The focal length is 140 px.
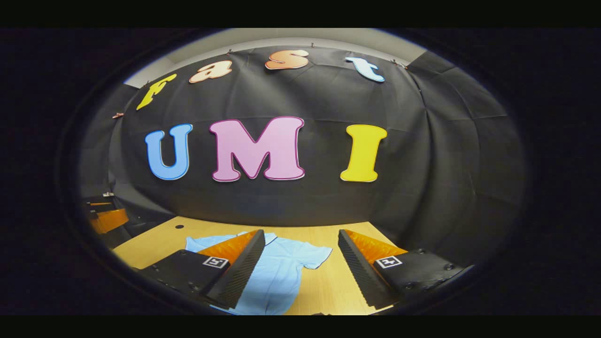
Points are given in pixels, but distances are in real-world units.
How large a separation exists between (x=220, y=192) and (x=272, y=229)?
0.320m

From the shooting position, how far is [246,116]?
1.558ft

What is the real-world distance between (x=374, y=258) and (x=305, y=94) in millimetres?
589

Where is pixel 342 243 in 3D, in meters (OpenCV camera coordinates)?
(0.043, 0.074, 0.129)

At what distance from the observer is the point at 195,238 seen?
0.480 meters

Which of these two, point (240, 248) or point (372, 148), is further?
point (372, 148)

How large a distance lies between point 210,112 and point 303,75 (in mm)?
439

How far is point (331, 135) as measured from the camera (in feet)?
1.730

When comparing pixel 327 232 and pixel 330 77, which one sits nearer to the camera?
pixel 330 77

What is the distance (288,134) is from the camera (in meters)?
0.513

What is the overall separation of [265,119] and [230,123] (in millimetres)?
147

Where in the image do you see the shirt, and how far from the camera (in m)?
[277,276], 0.341 m

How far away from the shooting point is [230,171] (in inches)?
21.48

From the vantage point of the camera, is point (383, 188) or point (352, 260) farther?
point (383, 188)

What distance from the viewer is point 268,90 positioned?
1.443ft

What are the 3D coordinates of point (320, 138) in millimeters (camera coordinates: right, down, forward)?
(78, -186, 529)

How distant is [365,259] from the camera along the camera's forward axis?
3.08 inches

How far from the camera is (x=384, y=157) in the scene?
566 mm
